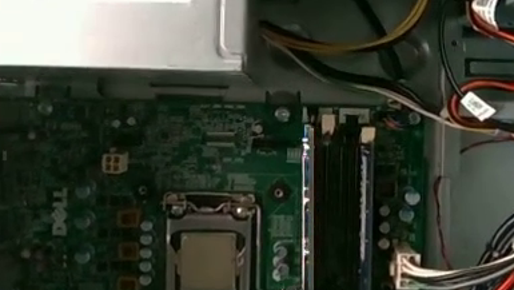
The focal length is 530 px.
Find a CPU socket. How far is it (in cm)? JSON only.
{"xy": [212, 255], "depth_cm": 28.7}
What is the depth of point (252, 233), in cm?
29.0
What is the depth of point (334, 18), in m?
0.304
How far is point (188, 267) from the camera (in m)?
0.287
